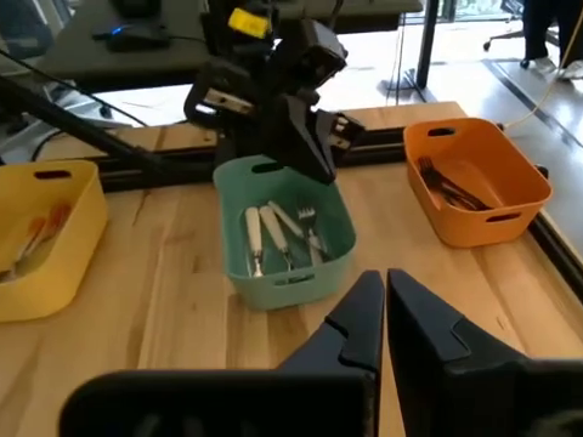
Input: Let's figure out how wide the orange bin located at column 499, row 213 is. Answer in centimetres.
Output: Just about 17.2 centimetres.
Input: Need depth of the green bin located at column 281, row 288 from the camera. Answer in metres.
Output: Close to 0.406 metres.
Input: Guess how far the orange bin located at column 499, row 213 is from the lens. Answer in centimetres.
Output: The camera is 46.3 centimetres from the orange bin located at column 499, row 213.
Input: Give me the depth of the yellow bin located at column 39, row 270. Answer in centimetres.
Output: That's 38.3 centimetres.
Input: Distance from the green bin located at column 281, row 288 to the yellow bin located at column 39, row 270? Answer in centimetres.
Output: Roughly 23.7 centimetres.
